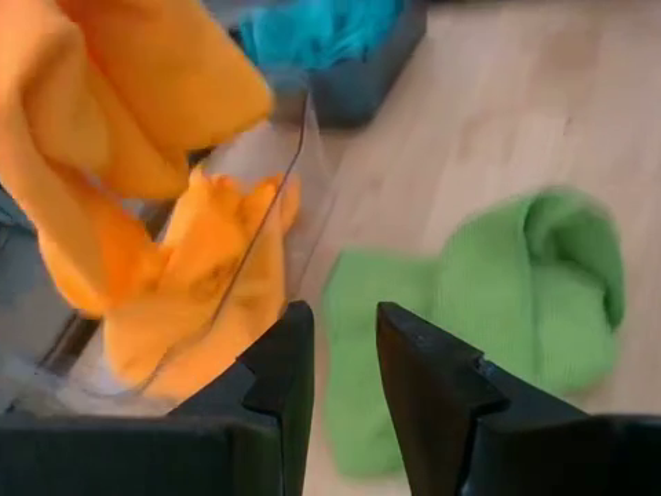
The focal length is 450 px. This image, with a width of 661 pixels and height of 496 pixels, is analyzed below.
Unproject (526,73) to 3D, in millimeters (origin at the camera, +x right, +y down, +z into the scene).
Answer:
(174, -155, 408)

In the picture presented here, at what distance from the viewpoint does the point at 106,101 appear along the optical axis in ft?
0.69

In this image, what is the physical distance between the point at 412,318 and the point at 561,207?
0.18 metres

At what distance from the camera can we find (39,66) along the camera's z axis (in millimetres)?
164

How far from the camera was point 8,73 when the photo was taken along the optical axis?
0.523 feet

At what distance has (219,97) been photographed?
230 mm

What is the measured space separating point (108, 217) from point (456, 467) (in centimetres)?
22.4

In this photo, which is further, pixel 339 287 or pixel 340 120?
pixel 340 120

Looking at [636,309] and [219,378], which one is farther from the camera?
[636,309]

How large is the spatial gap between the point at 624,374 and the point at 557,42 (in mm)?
310

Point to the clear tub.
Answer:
(270, 219)

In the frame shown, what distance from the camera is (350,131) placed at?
43.5 cm

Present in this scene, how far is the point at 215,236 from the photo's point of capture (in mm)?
293

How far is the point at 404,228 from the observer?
0.35m

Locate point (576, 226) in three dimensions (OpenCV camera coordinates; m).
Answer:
(0.130, -0.011, 0.244)

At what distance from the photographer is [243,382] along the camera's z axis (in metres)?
0.07

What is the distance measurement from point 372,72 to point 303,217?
0.478 feet

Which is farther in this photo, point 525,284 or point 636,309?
point 636,309
